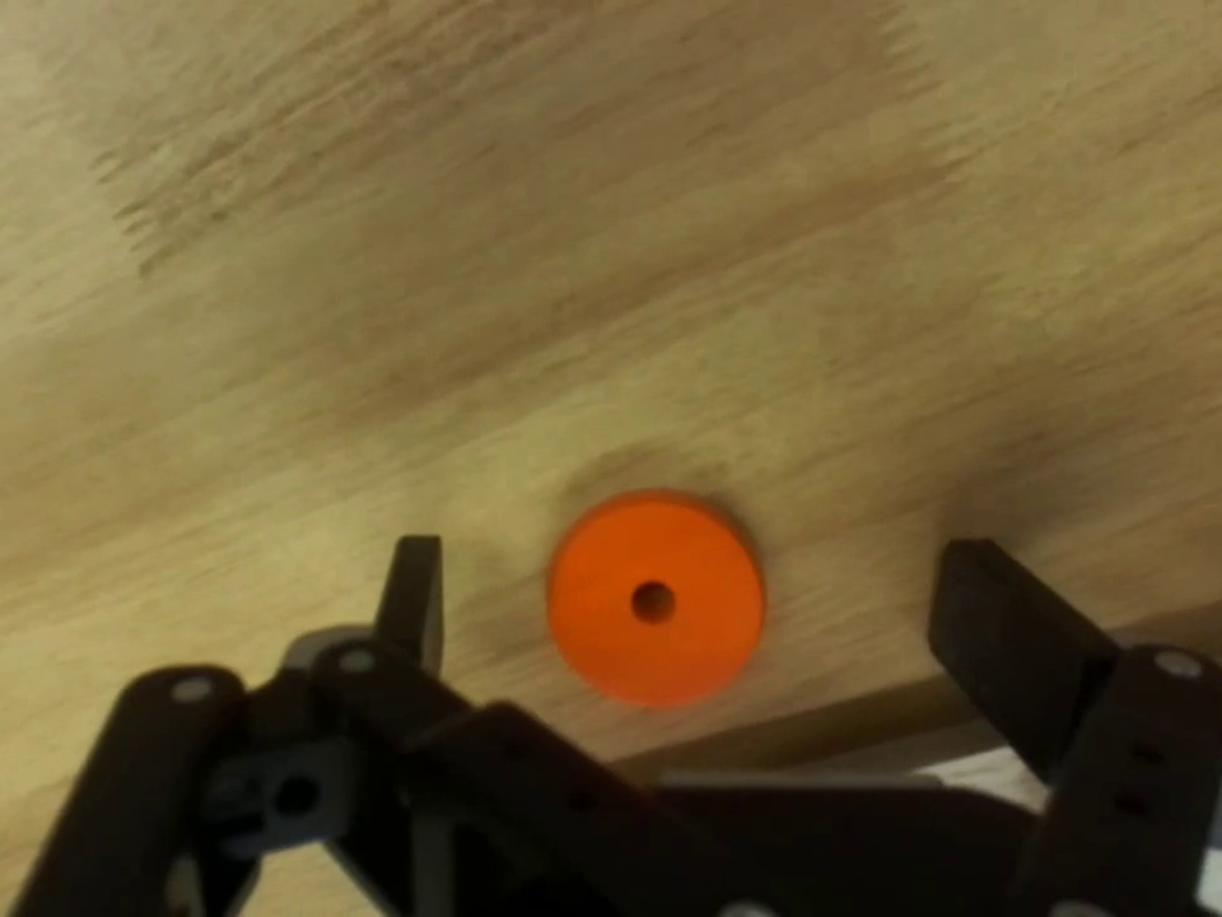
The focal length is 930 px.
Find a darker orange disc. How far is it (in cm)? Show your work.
Location: (656, 600)
Edges: (547, 598), (764, 598)
Size in the image = 764 − 547 = 217 px
Real size ≈ 3.6 cm
Depth = focal length × real size / size in the image = 930 × 3.6 / 217 = 15.4 cm
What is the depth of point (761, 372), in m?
0.157
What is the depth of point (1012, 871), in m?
0.075
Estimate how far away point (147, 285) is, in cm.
16.7
